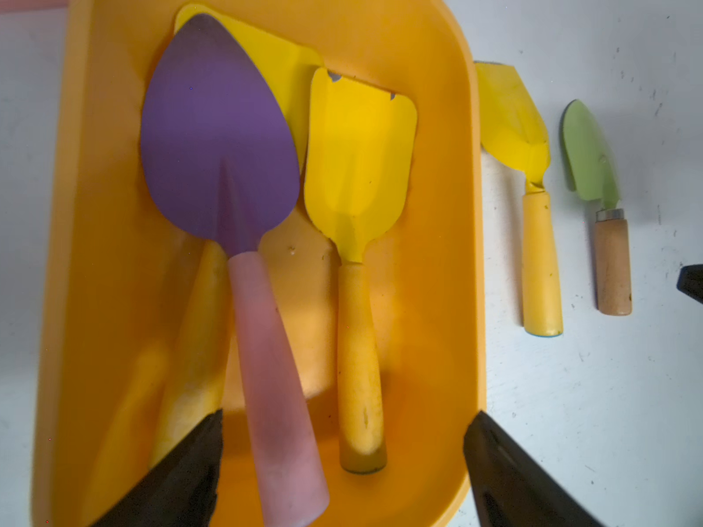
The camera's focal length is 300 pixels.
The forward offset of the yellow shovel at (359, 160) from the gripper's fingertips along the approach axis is 4.6 inches.
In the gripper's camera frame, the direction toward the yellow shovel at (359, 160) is up.
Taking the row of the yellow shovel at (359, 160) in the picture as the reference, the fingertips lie below it.
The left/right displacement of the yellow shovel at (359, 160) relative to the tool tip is 0.3 inches to the right.
